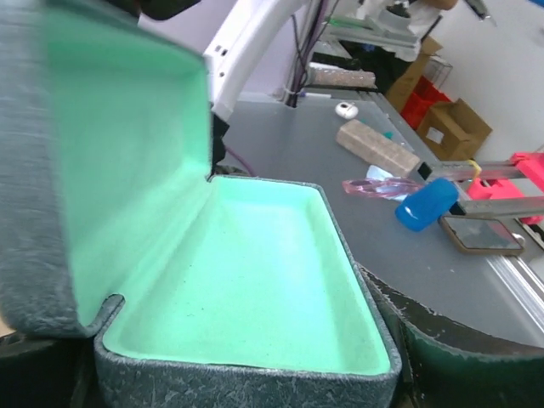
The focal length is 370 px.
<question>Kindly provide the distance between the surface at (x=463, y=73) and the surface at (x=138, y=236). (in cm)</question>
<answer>Straight line: 295.7 centimetres.</answer>
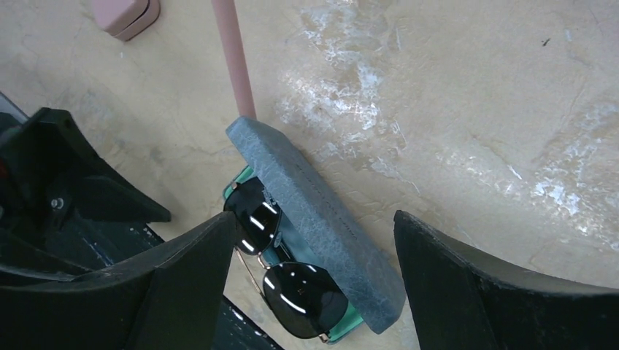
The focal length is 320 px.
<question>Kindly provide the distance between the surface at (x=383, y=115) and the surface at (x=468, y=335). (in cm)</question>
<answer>Straight line: 20.2 centimetres.</answer>
